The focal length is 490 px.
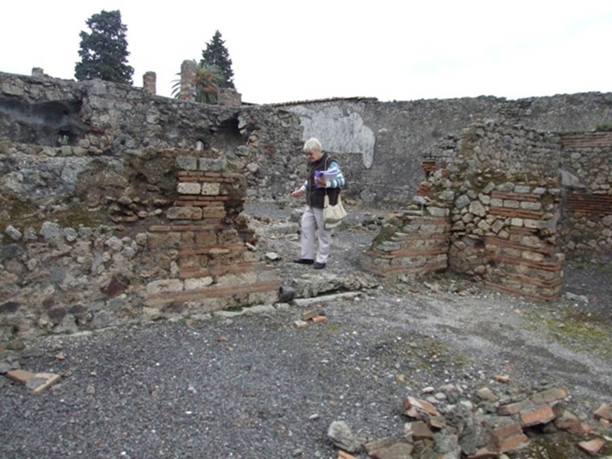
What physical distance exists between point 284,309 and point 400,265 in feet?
7.67

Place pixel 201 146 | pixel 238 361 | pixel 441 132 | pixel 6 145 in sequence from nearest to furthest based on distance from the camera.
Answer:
pixel 238 361
pixel 6 145
pixel 201 146
pixel 441 132

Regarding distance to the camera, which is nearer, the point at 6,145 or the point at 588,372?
the point at 588,372

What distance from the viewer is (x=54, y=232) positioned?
3883mm

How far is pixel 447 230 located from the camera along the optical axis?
735 cm

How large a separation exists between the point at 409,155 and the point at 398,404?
46.6 ft

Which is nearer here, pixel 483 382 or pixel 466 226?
pixel 483 382

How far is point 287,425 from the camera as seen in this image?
3.09 m

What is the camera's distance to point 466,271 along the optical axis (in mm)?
7270

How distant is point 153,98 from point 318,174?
586cm

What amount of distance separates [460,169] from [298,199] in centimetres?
598

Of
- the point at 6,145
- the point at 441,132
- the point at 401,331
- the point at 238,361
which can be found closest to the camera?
the point at 238,361

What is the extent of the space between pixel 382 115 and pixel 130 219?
48.4 ft

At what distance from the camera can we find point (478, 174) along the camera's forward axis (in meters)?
7.35

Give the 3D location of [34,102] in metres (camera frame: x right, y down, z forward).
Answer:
(-4.73, -2.22, 8.52)

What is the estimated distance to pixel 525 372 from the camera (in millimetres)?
4156

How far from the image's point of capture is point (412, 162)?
54.9ft

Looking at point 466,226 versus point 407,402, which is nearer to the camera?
point 407,402

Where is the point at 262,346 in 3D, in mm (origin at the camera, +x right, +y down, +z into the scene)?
(-371, 987, 4121)

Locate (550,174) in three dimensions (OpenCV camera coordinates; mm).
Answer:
(5509, -1234, 11008)

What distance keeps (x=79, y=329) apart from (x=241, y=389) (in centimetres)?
151

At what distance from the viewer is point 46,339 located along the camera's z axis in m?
3.72

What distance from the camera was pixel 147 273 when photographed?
4.28 m
